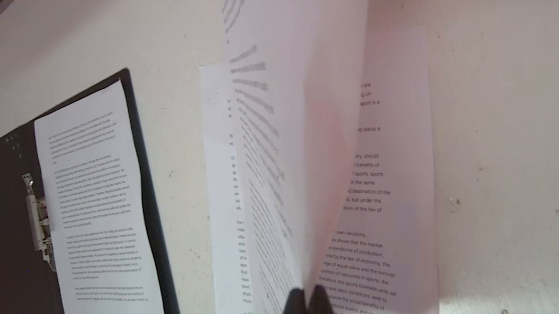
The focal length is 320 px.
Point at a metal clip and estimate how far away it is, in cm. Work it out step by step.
Pixel: (38, 219)
Edge pixels: (31, 175), (46, 261)
Size in pixels = √((46 - 31)² + (261 - 175)²) = 87 px
Real size ≈ 11.7 cm
Distance = focal length · real size / size in pixels = 320 · 11.7 / 87 = 43.0 cm
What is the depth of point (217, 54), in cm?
30.8
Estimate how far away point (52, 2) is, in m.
0.43
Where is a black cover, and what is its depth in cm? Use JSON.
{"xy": [16, 284], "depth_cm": 49.8}
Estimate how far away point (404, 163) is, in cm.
23.5
